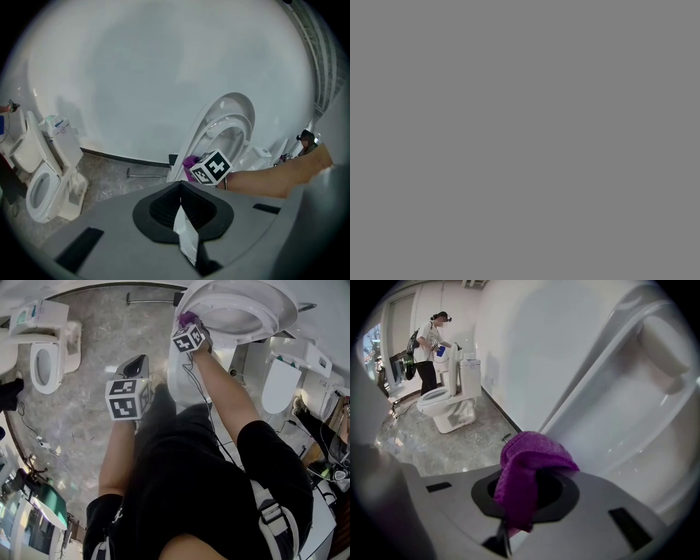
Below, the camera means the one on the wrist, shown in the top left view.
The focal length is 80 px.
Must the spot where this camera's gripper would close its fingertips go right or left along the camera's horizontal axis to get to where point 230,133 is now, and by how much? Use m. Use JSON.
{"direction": "right", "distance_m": 0.272}

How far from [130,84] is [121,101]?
0.159 m

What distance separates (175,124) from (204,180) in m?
0.551

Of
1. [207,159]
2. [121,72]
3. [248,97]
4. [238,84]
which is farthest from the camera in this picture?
[238,84]

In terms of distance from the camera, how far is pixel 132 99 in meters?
0.531

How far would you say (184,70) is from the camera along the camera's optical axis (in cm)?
44.1

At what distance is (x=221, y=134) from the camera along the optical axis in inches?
15.60

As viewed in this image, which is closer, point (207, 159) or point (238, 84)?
point (207, 159)

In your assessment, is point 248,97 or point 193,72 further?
point 193,72

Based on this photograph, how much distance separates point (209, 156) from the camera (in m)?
0.193

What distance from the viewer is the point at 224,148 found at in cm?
45.4

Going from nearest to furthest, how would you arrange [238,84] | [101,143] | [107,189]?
[238,84], [107,189], [101,143]

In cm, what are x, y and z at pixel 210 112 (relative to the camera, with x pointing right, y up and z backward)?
(13.0, 11.3, -31.3)

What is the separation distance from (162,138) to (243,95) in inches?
26.39

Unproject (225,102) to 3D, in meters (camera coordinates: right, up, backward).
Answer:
(0.203, 0.161, -0.309)

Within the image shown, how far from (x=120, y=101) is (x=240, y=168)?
4.070 ft

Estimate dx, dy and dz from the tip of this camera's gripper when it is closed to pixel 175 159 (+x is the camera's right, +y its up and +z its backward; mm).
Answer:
(-22, -72, -422)

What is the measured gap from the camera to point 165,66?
16.48 inches

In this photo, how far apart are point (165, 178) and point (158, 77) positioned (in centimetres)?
100.5

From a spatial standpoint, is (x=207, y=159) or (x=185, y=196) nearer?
(x=185, y=196)

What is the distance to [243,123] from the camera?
1.066 feet

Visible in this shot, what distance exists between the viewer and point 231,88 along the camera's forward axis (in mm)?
515

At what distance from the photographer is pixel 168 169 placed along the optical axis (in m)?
1.059

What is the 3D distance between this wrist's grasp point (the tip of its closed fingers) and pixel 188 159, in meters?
0.246

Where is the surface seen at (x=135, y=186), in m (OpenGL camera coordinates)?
(-0.460, -0.498, -0.772)

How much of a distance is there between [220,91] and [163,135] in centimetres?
59.4

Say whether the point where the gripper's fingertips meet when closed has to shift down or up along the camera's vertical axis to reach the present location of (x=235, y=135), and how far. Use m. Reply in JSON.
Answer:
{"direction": "up", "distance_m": 0.081}
